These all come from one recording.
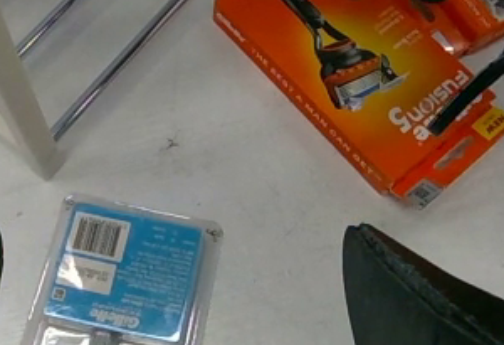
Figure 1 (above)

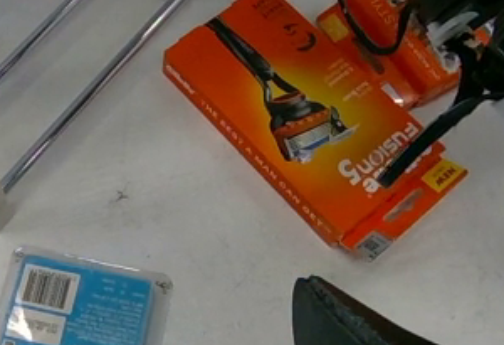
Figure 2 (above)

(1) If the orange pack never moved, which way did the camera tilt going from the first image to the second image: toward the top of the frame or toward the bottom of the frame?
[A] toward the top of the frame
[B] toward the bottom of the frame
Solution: [A] toward the top of the frame
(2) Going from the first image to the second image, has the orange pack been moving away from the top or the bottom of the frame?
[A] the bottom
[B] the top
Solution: [B] the top
